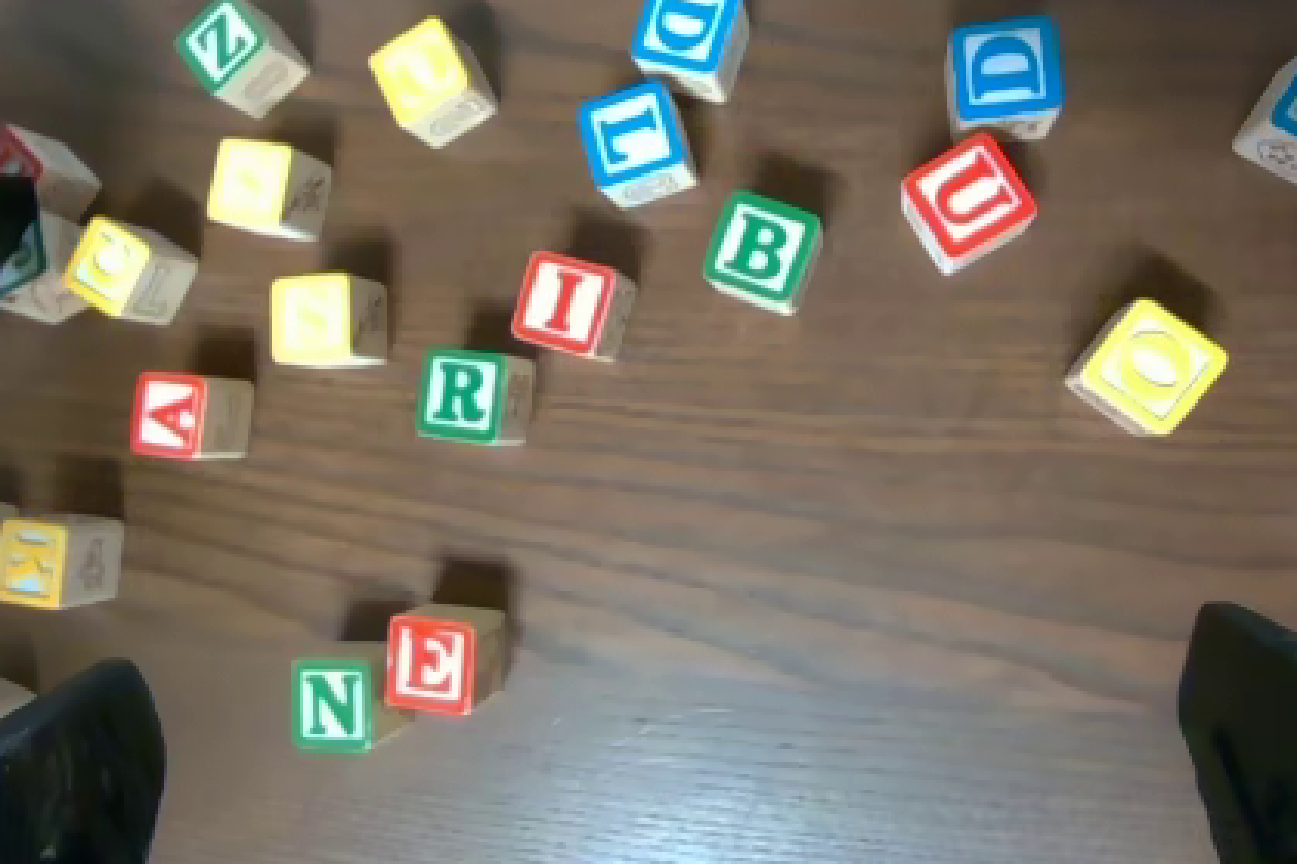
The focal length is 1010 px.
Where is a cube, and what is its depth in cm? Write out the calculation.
Pixel: (1149, 370)
Edges: (1099, 333), (1193, 404)
Apparent size = √((1193 - 1099)² + (404 - 333)²) = 118 px
Actual size ≈ 3.2 cm
Depth = focal length × actual size / apparent size = 1010 × 3.2 / 118 = 27.4 cm
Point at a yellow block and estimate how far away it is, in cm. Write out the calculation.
Pixel: (419, 66)
Edges: (384, 92), (455, 49)
Apparent size = √((455 - 384)² + (92 - 49)²) = 83 px
Actual size ≈ 3.0 cm
Depth = focal length × actual size / apparent size = 1010 × 3.0 / 83 = 36.5 cm
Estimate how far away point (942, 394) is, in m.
0.329
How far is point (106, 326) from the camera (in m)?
0.408
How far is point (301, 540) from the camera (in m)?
0.379
